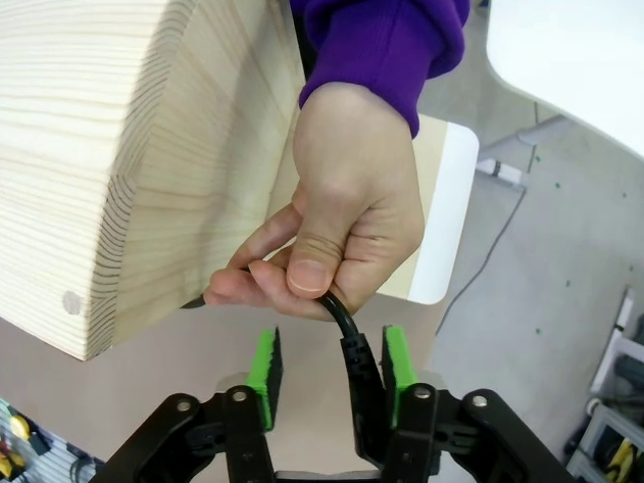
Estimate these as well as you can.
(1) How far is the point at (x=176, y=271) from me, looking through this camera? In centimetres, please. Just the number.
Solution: 17.1
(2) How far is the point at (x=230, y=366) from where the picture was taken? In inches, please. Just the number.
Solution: 17.6
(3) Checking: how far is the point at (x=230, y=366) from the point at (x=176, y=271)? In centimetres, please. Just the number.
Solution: 31.6
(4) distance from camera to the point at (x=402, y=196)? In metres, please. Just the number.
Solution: 0.168
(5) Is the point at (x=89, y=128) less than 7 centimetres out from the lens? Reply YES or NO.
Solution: NO
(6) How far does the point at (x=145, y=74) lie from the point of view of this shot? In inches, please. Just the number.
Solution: 3.8
